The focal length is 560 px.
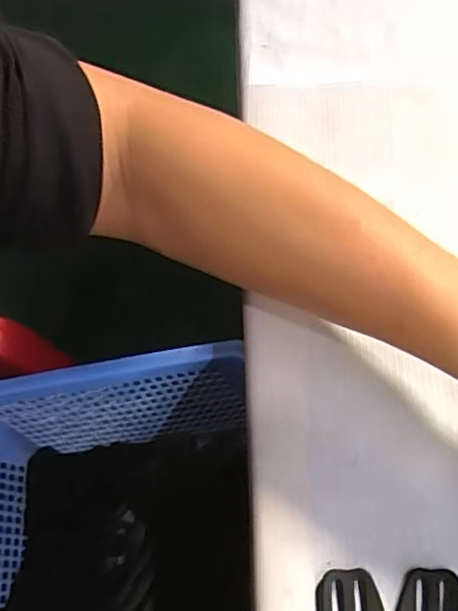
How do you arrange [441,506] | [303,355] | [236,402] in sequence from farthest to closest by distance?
1. [236,402]
2. [303,355]
3. [441,506]

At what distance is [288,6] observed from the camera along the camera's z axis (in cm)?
43.6

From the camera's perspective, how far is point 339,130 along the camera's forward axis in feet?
1.220

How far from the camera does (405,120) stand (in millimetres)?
367

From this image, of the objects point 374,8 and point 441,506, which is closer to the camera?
point 441,506

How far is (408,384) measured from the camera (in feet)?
0.902

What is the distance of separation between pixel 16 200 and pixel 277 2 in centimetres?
30.0

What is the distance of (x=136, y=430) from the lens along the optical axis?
437 millimetres

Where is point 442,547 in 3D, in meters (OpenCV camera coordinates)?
(0.096, 0.110, 0.231)

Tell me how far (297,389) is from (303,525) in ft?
0.226

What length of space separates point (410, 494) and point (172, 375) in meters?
0.183

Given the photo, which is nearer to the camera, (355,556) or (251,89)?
(355,556)

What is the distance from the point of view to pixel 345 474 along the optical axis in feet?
0.845

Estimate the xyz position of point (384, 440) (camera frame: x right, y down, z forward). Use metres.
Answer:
(0.077, 0.067, 0.261)

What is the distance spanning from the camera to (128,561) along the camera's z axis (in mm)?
395

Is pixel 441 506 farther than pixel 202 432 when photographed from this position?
No

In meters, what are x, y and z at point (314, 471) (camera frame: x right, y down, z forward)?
(0.042, 0.081, 0.262)

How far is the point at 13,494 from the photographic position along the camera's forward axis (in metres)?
0.439

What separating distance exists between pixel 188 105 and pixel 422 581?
0.767 ft

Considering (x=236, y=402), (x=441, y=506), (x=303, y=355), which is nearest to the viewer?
(x=441, y=506)

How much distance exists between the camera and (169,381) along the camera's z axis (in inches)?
15.12

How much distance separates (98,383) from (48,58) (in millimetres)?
207
